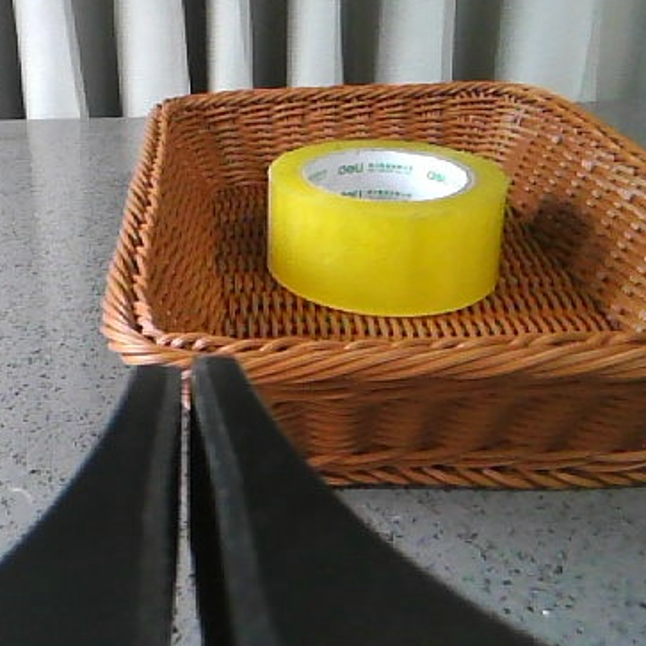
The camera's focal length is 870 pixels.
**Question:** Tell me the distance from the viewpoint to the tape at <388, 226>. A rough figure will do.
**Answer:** 38cm.

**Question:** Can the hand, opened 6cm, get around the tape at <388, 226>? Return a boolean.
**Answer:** False

